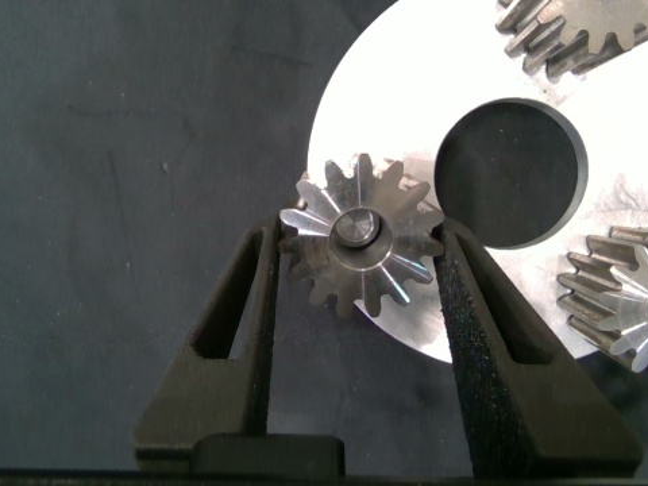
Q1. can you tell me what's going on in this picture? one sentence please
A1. two black gripper fingers are around a small silver gear at the edge of a round metal plate with a big hole in it, with more gears partly in view on the right.

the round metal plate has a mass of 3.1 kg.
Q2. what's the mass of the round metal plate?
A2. 3.1 kg

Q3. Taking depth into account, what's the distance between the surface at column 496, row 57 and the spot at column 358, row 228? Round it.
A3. Estimated: 8 cm.

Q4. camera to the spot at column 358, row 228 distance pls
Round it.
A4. It's about 11 cm away.

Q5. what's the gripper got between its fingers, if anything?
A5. a metal gear

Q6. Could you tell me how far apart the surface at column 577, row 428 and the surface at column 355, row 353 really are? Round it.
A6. 11 cm

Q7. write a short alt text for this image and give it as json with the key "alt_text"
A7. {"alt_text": "black gripper fingers around a small metal gear over a shiny round plate on a dark surface"}

